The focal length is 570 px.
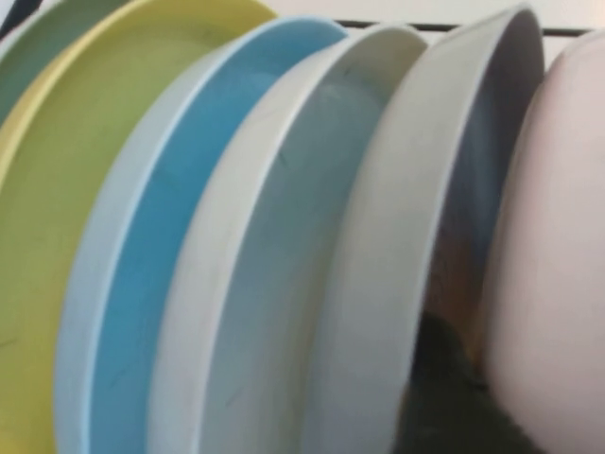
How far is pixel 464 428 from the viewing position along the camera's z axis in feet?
0.231

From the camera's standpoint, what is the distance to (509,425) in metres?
0.071

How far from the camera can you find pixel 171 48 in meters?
0.171

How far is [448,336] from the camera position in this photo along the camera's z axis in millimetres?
101

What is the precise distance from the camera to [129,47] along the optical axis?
6.28 inches

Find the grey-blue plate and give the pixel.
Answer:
(473, 142)

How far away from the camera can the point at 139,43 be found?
0.162 meters

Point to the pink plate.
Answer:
(567,237)

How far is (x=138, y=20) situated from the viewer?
158 mm
